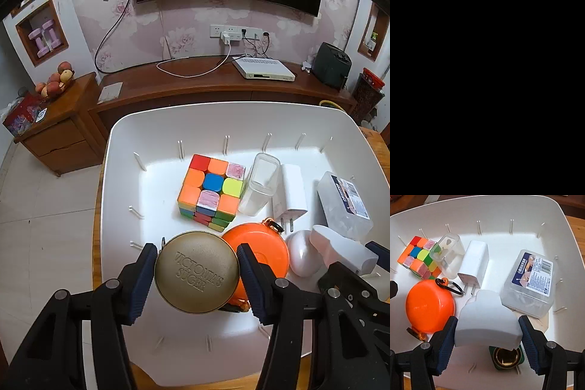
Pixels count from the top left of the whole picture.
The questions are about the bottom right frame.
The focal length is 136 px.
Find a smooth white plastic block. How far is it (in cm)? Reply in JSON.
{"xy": [486, 322], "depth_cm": 9.9}
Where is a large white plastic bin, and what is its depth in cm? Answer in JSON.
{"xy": [581, 269], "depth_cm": 11.9}
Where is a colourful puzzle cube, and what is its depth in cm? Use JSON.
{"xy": [418, 258], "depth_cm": 17.4}
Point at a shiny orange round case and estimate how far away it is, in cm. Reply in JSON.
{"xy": [429, 306], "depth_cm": 15.5}
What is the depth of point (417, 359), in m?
0.059
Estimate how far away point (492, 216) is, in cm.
20.9
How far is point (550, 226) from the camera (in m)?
0.189
